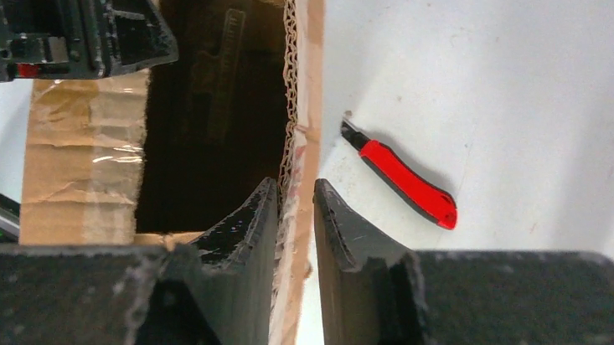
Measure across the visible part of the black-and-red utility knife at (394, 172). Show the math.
Actual size ≈ 17.2 cm
Edges: (341, 132), (456, 220)
Apparent size = √((456 − 341)² + (220 − 132)²) = 145 px
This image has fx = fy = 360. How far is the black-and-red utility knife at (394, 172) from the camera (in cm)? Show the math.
Depth = focal length × actual size ÷ apparent size = 360 × 17.2 ÷ 145 = 42.7 cm
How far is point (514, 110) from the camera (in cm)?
47.7
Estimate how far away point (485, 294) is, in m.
0.03
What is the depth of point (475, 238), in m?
0.45
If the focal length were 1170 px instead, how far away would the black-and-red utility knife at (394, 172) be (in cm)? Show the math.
Depth = focal length × actual size ÷ apparent size = 1170 × 17.2 ÷ 145 = 138.8 cm
